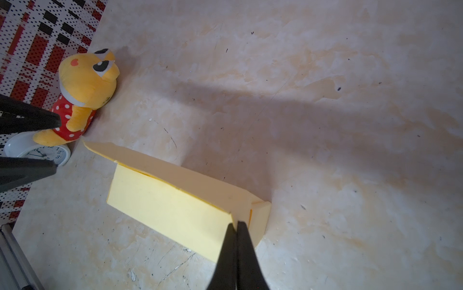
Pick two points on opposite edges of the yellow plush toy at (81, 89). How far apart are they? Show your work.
True span: about 19.1 cm
Edges: (62, 143), (96, 51)
Span in the image = sqrt((96 - 62)^2 + (143 - 51)^2) = 98 px
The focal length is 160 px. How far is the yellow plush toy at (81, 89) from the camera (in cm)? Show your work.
Distance = focal length * true span / span in the image = 160 * 19.1 / 98 = 31.2 cm
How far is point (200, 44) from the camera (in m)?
0.30
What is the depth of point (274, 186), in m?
0.21
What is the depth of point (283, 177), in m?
0.21
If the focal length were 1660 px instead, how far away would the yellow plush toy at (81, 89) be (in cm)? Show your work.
Distance = focal length * true span / span in the image = 1660 * 19.1 / 98 = 323.5 cm
